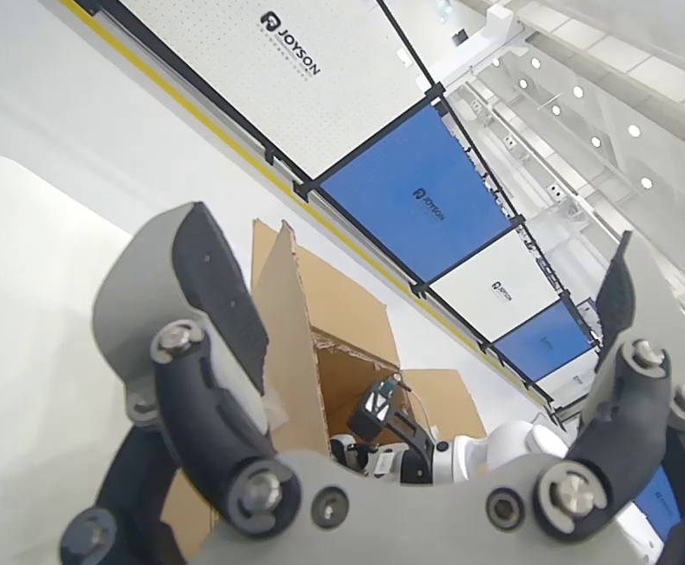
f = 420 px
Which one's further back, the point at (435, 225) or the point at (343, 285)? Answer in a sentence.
Between the point at (435, 225) and the point at (343, 285), the object deeper in the scene is the point at (435, 225).
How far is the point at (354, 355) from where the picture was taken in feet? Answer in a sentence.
The point at (354, 355) sits 1.9 feet from the camera.
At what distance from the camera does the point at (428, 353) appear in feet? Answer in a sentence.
From the viewpoint of this photo, the point at (428, 353) is 10.8 feet away.
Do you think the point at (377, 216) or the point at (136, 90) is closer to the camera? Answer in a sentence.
Of the two, the point at (377, 216) and the point at (136, 90), the one nearest the camera is the point at (136, 90).
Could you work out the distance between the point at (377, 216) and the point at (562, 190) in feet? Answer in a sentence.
A string stretched from the point at (377, 216) to the point at (562, 190) would measure 21.3 feet.
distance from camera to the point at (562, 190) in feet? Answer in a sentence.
The picture puts the point at (562, 190) at a depth of 25.7 feet.
